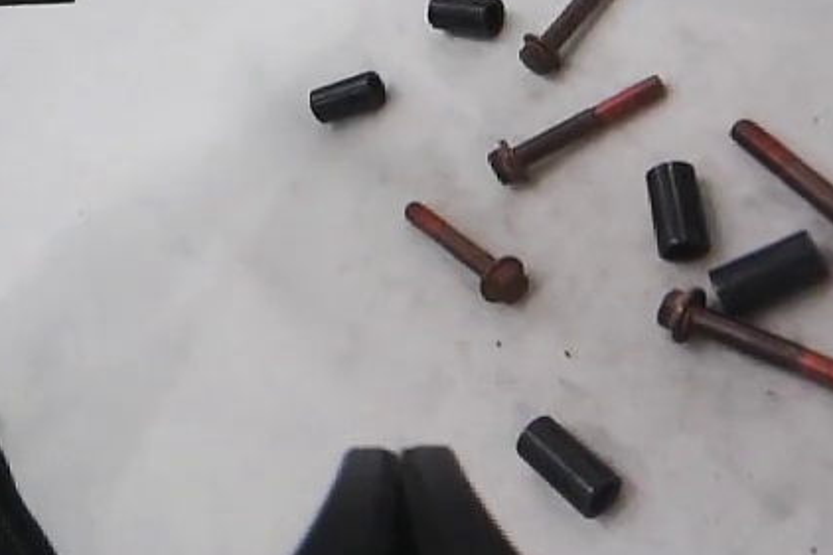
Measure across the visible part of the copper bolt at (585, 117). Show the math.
Actual span ≈ 7.3 cm
Edges: (496, 171), (657, 75)
Span in pixels = √((657 - 496)² + (171 - 75)²) = 187 px
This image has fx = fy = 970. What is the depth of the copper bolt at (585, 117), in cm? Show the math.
Depth = focal length · actual span / span in pixels = 970 · 7.3 / 187 = 37.9 cm
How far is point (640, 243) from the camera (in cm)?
36.2
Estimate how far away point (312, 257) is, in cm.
44.9
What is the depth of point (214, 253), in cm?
48.8
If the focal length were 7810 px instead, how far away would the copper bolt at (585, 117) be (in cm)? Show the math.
Depth = focal length · actual span / span in pixels = 7810 · 7.3 / 187 = 304.9 cm
